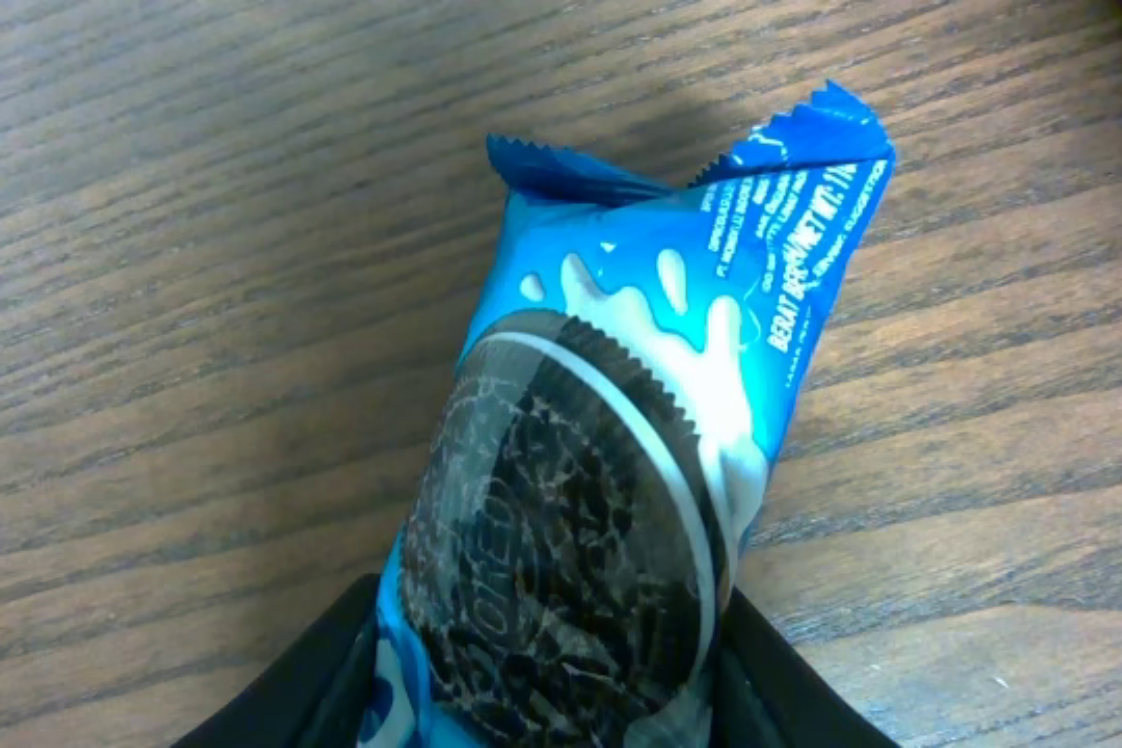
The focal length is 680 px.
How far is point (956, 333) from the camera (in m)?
0.11
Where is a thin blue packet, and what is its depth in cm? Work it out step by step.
Position in the image: (661, 289)
Edge pixels: (458, 380), (773, 457)
Size in the image = √((773 - 458)² + (457 - 380)²) = 324 px
Physical size ≈ 3.7 cm
Distance = focal length × physical size / size in the image = 680 × 3.7 / 324 = 7.8 cm
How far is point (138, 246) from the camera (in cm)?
13.1
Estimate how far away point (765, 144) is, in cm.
8.9
